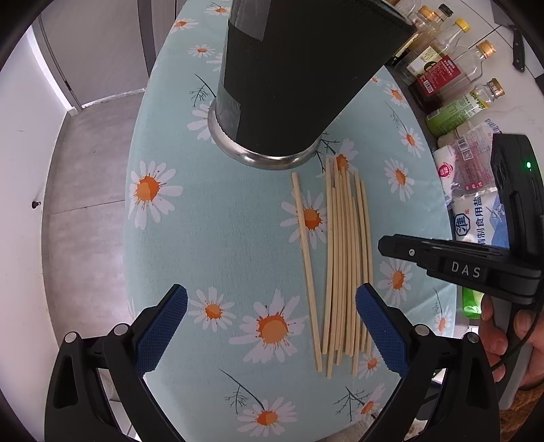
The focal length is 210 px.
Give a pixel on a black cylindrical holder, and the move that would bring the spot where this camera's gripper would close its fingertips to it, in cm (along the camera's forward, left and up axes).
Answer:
(289, 85), offset (-3.1, -0.9, 11.5)

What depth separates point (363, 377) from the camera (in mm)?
180

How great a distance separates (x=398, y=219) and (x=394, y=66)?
1.304 ft

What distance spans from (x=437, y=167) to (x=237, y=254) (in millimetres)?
354

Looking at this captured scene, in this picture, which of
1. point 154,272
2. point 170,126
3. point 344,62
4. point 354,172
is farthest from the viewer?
point 354,172

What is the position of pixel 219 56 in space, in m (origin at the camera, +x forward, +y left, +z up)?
(0.198, 0.069, 0.221)

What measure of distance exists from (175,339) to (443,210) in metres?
0.400

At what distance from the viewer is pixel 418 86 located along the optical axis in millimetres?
292

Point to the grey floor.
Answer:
(85,170)

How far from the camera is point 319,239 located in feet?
0.625

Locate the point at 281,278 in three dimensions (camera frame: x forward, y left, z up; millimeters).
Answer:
(175, -7, -43)

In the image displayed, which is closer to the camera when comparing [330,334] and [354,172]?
[330,334]

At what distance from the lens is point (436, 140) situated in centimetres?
30.5

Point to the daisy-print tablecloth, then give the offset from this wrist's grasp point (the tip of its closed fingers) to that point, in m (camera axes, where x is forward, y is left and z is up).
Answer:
(211, 238), offset (0.034, 0.050, 0.026)

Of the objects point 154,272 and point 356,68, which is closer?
point 356,68

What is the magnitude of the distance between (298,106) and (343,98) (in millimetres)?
32

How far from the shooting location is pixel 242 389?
5.80 inches

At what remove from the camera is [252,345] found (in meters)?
0.158

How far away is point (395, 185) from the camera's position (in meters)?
0.233

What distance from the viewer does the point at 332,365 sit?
17.1 cm
